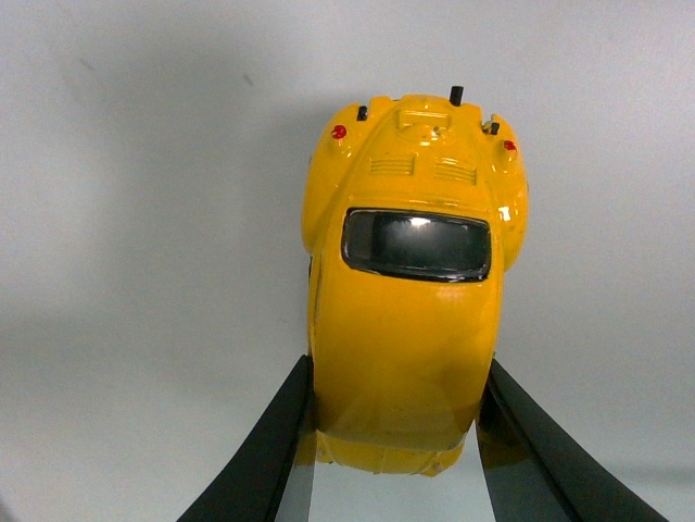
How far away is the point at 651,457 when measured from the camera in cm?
15.8

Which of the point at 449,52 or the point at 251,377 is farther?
the point at 251,377

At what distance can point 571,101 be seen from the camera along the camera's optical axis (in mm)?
115

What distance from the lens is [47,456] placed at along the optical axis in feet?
0.679

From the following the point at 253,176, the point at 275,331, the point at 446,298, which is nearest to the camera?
the point at 446,298

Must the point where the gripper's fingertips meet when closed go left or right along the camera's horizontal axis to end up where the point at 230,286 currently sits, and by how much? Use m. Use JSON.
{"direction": "left", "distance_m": 0.050}

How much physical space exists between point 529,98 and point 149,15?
109 millimetres

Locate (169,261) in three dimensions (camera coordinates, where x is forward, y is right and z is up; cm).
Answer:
(15.2, -6.2, 0.2)

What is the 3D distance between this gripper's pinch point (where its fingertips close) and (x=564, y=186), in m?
0.073

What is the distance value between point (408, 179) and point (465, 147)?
0.014 meters

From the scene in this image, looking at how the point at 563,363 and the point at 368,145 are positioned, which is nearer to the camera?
the point at 368,145

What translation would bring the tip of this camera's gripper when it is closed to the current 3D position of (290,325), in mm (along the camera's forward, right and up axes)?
(53, -29, 1)

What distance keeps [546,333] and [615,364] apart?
1.04 inches

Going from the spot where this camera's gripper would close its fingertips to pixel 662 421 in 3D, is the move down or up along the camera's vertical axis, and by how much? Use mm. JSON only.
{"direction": "down", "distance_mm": 33}

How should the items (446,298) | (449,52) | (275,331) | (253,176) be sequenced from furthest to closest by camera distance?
1. (275,331)
2. (253,176)
3. (449,52)
4. (446,298)

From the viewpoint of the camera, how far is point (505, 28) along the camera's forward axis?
0.111m

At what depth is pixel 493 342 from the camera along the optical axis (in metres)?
0.080

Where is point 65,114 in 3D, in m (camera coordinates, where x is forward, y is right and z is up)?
(0.137, -0.090, 0.048)

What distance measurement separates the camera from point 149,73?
0.128 metres

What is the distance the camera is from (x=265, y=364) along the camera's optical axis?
0.164 meters

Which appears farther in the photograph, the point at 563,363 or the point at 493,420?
the point at 563,363

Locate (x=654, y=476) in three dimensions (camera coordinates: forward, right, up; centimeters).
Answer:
(16.1, 11.5, -7.9)

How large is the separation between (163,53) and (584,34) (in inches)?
4.53

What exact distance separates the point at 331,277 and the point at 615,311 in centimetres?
10.7

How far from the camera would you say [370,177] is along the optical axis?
80 millimetres

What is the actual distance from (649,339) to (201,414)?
16.9 centimetres

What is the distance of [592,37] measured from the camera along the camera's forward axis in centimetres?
10.9
